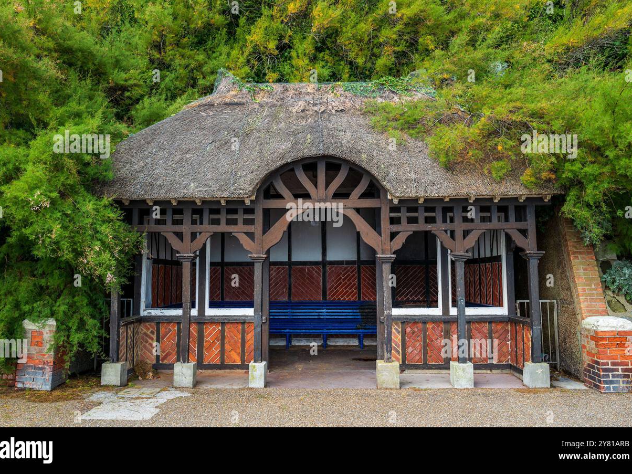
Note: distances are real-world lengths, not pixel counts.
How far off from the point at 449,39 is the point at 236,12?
8458 mm

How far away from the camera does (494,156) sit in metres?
6.92

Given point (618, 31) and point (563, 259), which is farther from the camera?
point (618, 31)

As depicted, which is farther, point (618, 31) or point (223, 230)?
point (618, 31)

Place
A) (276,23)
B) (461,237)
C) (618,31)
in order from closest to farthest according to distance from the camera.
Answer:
1. (461,237)
2. (618,31)
3. (276,23)

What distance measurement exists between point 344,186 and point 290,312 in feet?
10.4

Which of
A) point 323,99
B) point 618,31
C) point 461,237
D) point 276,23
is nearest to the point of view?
point 461,237

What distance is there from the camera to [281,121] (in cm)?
841

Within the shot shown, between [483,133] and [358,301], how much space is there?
4.77 metres

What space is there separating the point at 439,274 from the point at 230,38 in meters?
13.8

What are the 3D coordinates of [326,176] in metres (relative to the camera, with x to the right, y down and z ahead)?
(0.24, -1.32, 9.35)

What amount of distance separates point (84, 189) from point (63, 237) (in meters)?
0.99

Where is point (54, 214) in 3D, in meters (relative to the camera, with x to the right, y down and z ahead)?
(-3.53, -0.30, 5.74)

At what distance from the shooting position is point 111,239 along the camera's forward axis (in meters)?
6.06

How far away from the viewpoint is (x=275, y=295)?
1026 centimetres

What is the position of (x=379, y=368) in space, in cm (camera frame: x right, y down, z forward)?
(98, 202, 655)

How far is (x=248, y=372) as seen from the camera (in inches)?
286

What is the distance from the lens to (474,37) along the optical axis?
14.8 meters

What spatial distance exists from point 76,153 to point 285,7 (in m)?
13.1

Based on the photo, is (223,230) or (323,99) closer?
(223,230)

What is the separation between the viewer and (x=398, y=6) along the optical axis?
51.2 ft

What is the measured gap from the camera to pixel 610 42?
11811 millimetres

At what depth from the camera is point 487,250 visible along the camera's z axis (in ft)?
27.8
